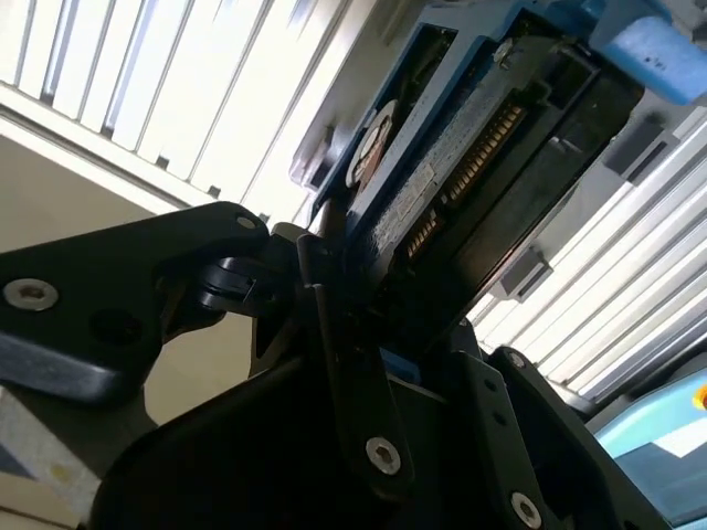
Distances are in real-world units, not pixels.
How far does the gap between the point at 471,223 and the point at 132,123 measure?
0.923ft

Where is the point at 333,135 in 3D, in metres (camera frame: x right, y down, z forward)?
(-0.012, -0.084, 0.290)

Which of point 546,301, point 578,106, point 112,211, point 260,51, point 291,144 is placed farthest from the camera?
point 546,301

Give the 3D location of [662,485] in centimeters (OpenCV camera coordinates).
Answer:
(31.0, 22.3, 43.2)

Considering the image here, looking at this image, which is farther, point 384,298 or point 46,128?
point 46,128

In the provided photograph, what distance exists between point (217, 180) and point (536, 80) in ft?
0.880

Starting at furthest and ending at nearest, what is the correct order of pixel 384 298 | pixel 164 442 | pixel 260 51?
pixel 260 51, pixel 384 298, pixel 164 442

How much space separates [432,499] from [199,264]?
65mm

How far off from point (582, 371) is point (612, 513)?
36.7cm

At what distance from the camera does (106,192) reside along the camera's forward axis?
0.330 m

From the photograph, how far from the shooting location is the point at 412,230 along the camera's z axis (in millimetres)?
111

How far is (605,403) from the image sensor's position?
1.386 feet

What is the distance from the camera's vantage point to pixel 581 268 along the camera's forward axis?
1.132 feet

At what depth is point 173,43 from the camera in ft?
0.897

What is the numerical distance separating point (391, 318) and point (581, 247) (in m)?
0.277

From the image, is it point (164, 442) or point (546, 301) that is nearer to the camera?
point (164, 442)

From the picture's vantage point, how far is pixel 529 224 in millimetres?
97

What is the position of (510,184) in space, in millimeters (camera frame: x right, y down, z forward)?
(36, -17, 97)

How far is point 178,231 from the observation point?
95 millimetres

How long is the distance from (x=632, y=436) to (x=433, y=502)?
41.3cm

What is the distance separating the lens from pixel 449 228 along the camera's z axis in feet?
0.346

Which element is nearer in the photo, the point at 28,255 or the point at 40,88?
the point at 28,255

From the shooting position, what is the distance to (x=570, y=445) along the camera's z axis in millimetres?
94
